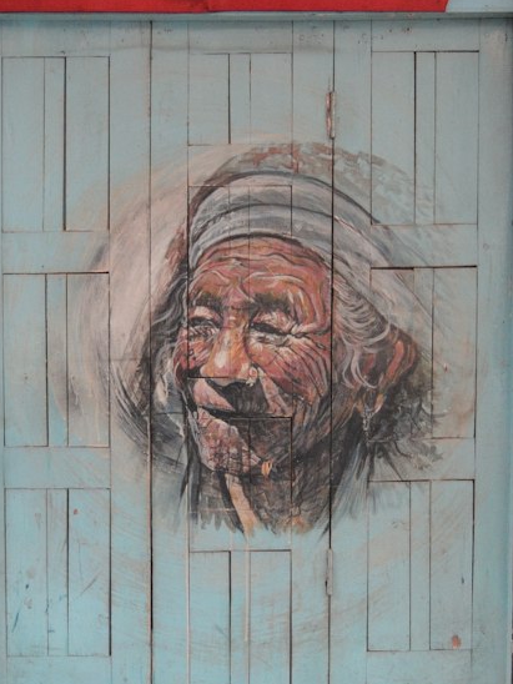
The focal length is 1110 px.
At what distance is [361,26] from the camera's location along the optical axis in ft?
11.7

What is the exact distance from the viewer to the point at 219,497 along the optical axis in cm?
355

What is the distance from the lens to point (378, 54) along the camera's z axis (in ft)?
11.7

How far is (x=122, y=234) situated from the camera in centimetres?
357

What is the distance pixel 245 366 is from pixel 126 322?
0.40 m

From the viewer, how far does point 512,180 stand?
11.6 ft

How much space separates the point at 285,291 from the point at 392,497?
0.75 m

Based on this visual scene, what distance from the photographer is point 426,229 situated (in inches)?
140

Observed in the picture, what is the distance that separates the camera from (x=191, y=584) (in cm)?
354

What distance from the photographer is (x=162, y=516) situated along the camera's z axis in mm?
3554

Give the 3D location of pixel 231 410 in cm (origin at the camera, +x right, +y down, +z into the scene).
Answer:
(-8, 22, 355)

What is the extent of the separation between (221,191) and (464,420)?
107 cm

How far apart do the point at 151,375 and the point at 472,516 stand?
1.13 m

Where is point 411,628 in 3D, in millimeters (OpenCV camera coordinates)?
(501, 926, 3525)

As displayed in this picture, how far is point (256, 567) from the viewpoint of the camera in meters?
3.54

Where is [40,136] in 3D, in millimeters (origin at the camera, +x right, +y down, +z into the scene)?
(-686, -650, 3582)

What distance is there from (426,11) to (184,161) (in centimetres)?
89

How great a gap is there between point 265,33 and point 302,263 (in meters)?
0.74
